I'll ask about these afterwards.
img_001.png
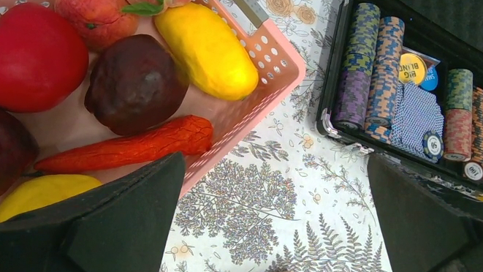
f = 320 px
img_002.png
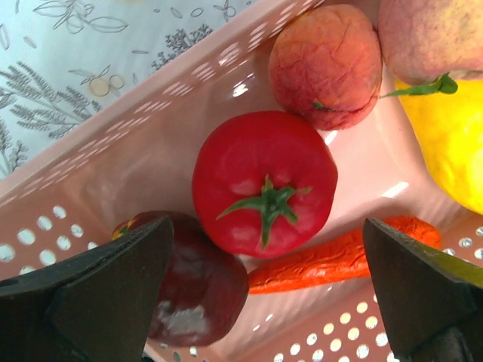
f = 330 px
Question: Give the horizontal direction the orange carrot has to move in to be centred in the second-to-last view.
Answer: Right.

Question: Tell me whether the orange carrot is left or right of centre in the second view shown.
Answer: Right.

